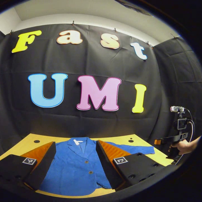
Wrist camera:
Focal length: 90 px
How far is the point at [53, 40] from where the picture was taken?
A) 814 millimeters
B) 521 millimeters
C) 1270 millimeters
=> B
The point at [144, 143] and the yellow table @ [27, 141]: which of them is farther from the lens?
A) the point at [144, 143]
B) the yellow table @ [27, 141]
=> A
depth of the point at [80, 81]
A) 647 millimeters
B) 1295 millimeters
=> A
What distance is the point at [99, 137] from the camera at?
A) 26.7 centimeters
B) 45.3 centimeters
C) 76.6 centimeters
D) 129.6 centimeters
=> C
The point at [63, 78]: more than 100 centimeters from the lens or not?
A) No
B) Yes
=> A
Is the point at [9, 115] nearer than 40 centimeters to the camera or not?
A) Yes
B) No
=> B
